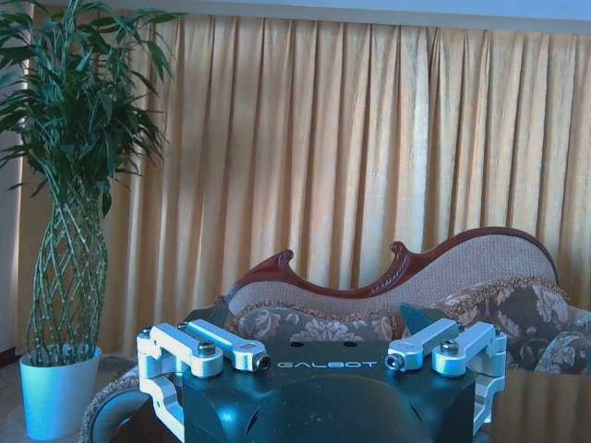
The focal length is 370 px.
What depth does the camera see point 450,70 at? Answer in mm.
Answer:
2352mm.
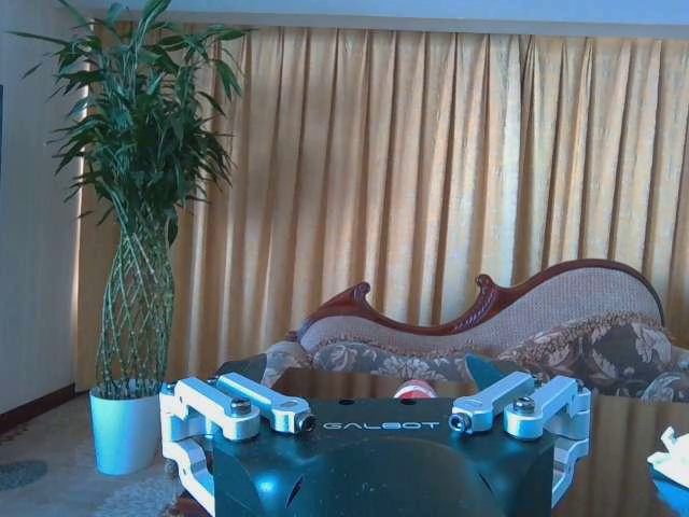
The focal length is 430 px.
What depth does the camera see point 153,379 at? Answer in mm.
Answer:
1962mm.
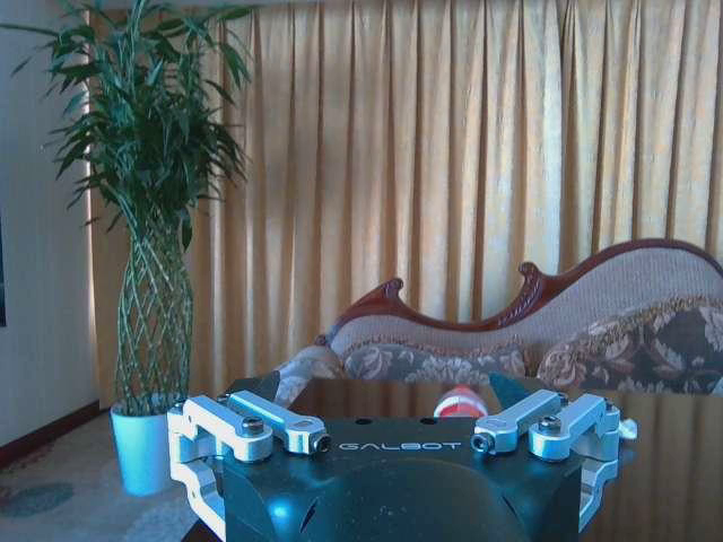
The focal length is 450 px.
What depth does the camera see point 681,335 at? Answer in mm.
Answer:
1529mm.
